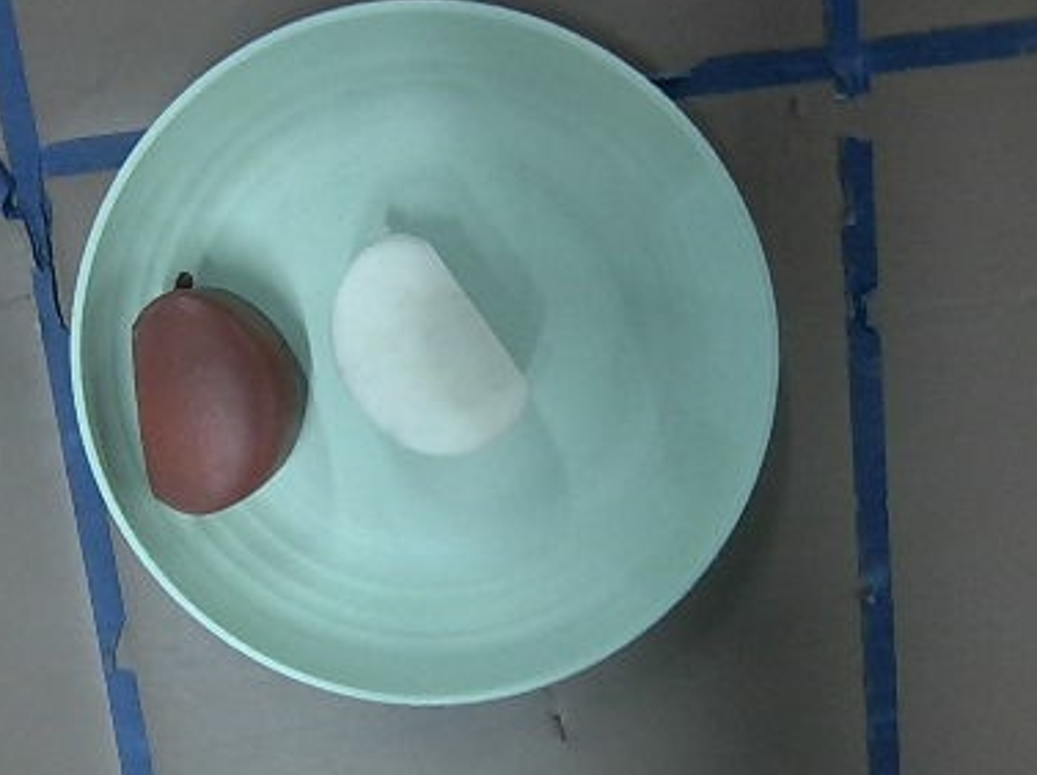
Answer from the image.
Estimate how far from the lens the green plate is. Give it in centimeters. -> 39.6 cm.
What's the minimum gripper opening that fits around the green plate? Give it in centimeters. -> 20.0 cm.
